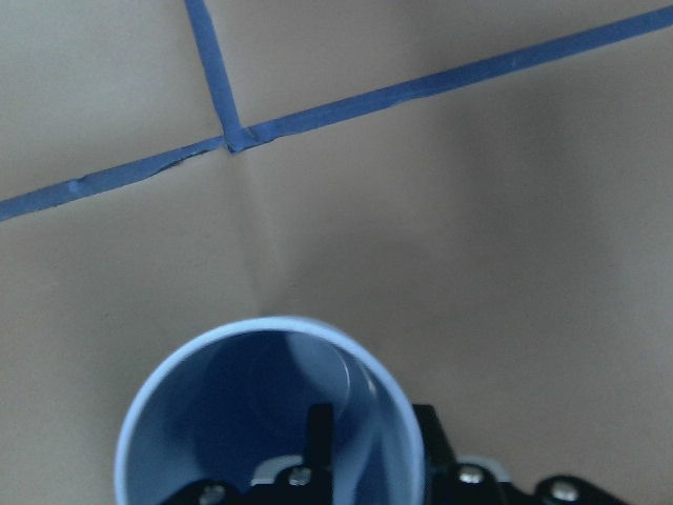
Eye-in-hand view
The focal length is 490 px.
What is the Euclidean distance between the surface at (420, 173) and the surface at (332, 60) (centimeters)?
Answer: Best guess: 6.9 centimeters.
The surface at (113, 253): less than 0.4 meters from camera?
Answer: Yep
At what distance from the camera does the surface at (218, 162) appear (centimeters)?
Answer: Depth: 23.1 centimeters.
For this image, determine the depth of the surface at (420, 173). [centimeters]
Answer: It's 23.5 centimeters away.
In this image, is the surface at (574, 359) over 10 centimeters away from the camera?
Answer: Yep
